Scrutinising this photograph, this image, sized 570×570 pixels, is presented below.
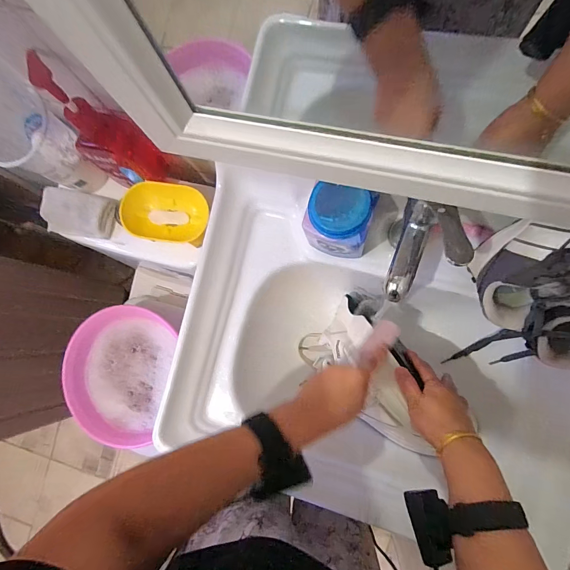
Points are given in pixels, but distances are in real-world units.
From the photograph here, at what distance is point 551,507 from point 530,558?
8.84 inches

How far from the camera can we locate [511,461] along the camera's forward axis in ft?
1.553

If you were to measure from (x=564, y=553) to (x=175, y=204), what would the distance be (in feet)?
2.497

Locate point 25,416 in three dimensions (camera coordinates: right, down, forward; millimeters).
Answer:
(-861, 439, 1061)

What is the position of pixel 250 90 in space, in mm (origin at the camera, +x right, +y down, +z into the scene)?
(-57, -313, 595)

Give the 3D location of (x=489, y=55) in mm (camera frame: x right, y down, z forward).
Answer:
(302, -332, 544)

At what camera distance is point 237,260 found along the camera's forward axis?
567 mm

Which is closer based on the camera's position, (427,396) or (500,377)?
(427,396)

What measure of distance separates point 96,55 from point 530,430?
623mm

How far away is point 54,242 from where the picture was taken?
46.01 inches

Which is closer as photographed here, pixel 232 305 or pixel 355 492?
pixel 355 492

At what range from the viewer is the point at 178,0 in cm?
175.6

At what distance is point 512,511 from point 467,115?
570 millimetres

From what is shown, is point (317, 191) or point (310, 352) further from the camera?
point (310, 352)

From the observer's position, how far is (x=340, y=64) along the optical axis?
60.1cm

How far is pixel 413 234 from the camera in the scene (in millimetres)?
407

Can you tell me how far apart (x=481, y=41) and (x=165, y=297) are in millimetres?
875

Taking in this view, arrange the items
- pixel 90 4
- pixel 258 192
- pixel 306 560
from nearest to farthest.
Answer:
pixel 90 4
pixel 306 560
pixel 258 192

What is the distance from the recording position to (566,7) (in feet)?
1.310

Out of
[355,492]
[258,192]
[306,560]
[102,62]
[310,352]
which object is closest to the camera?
[102,62]

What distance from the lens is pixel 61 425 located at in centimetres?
150.1

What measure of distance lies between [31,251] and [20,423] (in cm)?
56.2

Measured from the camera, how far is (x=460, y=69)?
0.565 meters
